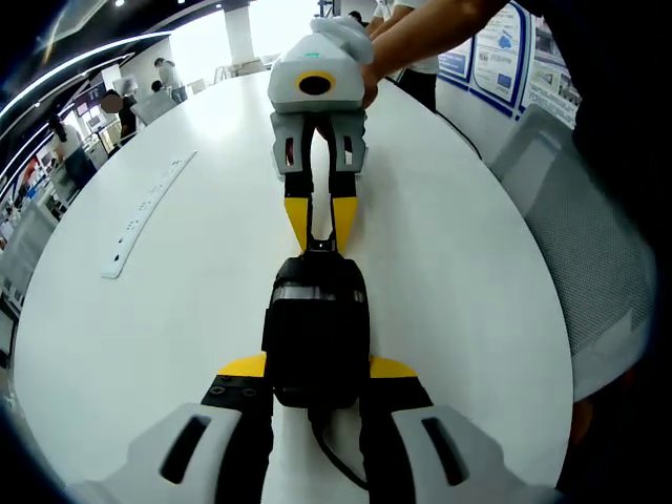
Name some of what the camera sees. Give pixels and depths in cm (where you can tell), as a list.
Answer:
- grey mesh chair (588, 242)
- chunky black tape measure (316, 316): 8.5 cm

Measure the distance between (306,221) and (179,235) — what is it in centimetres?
16.6

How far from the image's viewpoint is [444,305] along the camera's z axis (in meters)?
0.171

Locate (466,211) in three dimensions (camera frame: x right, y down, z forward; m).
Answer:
(0.180, -0.057, 0.241)

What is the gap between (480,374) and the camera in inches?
5.19

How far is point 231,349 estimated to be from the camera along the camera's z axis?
0.153 m

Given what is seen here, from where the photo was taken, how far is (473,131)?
1.595 metres

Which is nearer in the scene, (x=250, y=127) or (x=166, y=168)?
(x=166, y=168)

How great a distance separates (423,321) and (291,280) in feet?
0.414

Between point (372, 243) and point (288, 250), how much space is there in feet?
0.265

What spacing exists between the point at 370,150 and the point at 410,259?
0.211 meters

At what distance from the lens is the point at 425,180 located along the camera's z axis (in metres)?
0.276

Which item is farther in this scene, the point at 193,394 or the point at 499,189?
the point at 499,189

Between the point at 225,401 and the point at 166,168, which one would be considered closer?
the point at 225,401

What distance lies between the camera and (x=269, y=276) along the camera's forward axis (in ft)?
0.630

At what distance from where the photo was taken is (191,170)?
31.5 centimetres

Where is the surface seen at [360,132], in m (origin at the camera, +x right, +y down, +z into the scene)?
(0.030, -0.109, 0.174)

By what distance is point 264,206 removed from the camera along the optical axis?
24.6 centimetres
